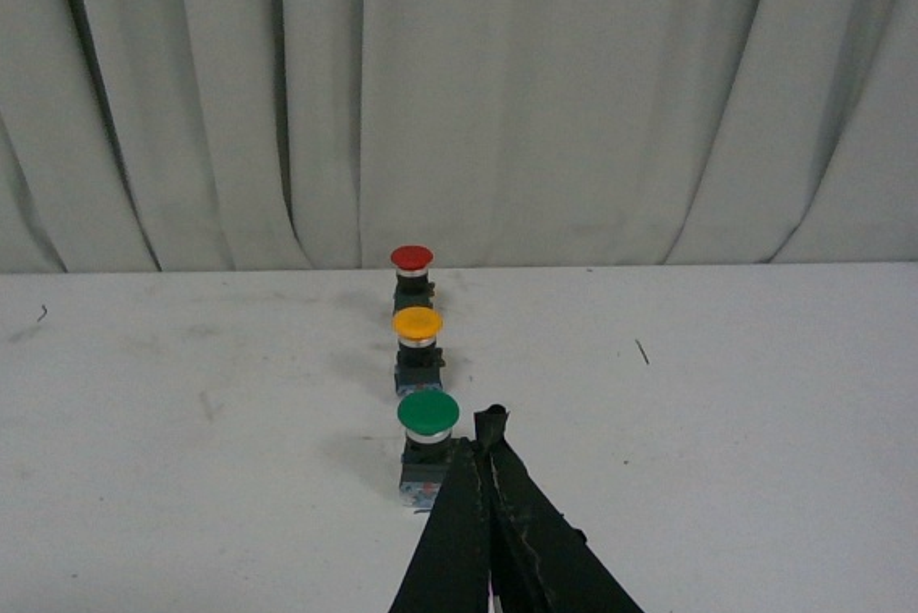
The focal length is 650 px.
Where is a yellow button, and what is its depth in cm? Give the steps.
Position in the image: (417, 322)
Edges: (393, 324), (442, 324)
Span in the image = 442 - 393 = 49 px
True span ≈ 3.7 cm
Distance = focal length · true span / span in the image = 650 · 3.7 / 49 = 49.1 cm
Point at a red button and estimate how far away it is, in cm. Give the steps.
Position in the image: (409, 257)
Edges: (391, 258), (432, 258)
Span in the image = 432 - 391 = 41 px
True span ≈ 3.6 cm
Distance = focal length · true span / span in the image = 650 · 3.6 / 41 = 57.1 cm
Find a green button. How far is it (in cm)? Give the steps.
Position in the image: (427, 411)
Edges: (398, 413), (458, 413)
Span in the image = 458 - 398 = 60 px
True span ≈ 3.7 cm
Distance = focal length · true span / span in the image = 650 · 3.7 / 60 = 40.1 cm
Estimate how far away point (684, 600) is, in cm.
36.5
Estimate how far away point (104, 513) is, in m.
0.428
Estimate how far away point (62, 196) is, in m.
0.661
